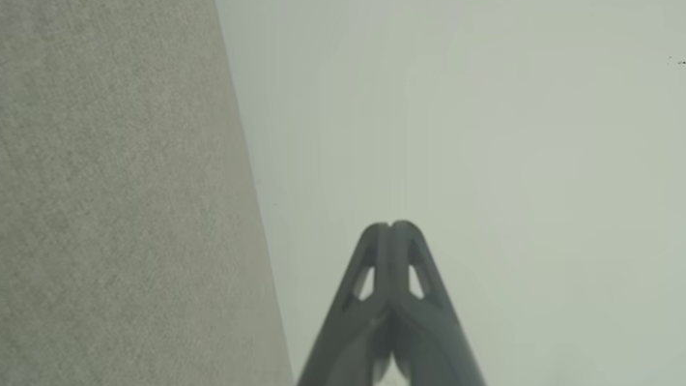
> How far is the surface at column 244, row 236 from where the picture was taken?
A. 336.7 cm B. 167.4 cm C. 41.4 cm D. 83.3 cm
C
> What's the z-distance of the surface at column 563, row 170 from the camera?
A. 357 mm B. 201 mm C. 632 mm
C
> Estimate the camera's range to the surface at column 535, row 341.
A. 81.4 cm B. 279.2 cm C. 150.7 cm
A
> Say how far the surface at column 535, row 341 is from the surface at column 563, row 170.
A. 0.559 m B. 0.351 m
B
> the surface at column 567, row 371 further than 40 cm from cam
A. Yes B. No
A
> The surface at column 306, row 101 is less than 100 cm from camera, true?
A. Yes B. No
A
